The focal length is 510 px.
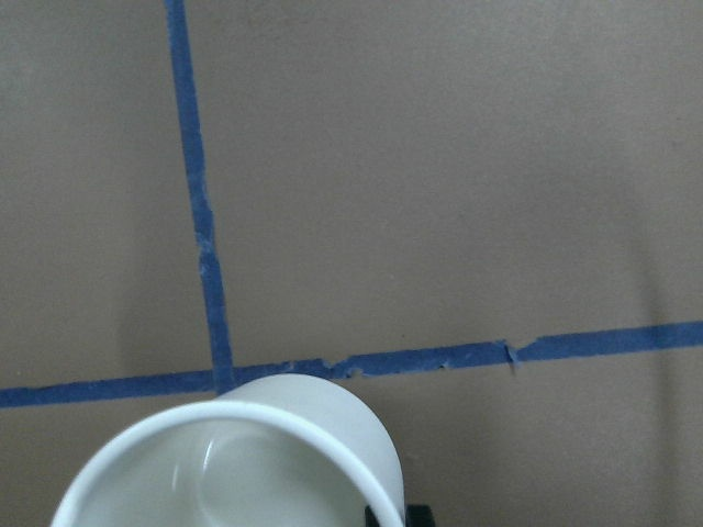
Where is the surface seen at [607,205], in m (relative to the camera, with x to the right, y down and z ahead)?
(0.102, -0.022, 0.204)

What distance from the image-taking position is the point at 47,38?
24.6cm

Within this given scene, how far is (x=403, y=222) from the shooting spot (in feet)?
0.71

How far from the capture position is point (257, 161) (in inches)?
9.00

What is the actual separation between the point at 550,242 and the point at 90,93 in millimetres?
221

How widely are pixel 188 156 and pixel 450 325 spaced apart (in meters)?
0.14

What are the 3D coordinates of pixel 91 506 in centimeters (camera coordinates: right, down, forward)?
(-7.9, 7.5, 15.4)

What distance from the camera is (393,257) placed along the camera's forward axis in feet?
0.72

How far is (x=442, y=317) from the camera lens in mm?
215

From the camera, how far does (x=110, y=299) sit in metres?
0.24

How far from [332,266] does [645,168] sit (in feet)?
0.44

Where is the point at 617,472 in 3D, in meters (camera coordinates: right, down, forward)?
(0.106, 0.084, 0.203)

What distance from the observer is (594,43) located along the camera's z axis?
205mm

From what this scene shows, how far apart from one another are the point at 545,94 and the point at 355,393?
148 millimetres

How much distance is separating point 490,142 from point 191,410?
154 millimetres

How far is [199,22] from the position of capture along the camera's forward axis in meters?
0.23

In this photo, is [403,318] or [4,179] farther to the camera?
[4,179]

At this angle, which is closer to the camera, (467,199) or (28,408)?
(467,199)

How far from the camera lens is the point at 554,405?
0.679 ft

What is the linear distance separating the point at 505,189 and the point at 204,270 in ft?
0.45

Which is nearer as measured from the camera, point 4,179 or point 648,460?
point 648,460
